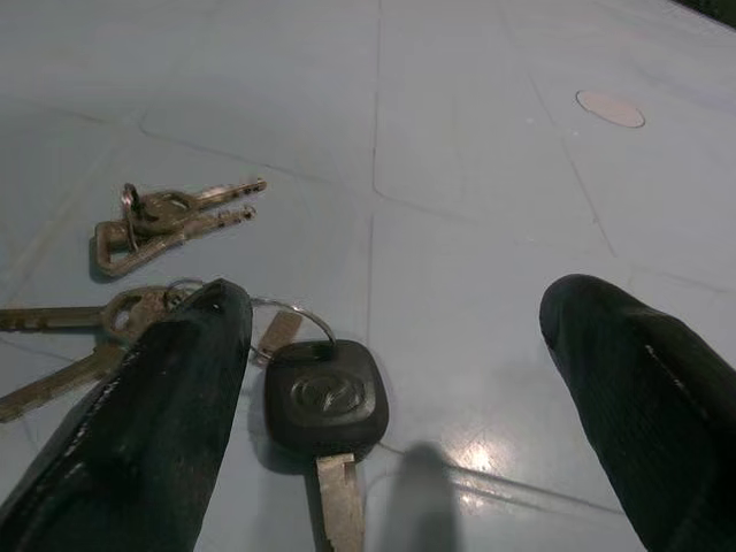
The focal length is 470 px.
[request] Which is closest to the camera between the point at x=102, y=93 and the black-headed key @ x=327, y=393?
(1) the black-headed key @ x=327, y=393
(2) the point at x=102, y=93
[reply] (1) the black-headed key @ x=327, y=393
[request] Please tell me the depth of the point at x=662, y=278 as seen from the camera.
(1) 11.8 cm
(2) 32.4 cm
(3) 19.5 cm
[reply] (3) 19.5 cm
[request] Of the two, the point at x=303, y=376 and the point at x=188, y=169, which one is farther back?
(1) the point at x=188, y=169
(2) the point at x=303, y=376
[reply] (1) the point at x=188, y=169
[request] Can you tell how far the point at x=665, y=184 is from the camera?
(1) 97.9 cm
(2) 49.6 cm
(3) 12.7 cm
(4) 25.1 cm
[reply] (4) 25.1 cm
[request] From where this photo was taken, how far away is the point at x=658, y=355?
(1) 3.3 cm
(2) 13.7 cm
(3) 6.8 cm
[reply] (3) 6.8 cm
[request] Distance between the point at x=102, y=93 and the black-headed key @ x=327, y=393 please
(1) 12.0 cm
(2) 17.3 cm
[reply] (2) 17.3 cm
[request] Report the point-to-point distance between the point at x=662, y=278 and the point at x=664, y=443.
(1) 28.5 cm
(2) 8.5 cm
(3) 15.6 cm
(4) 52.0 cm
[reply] (3) 15.6 cm
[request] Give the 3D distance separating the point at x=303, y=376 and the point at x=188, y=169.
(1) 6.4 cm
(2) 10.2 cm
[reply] (2) 10.2 cm
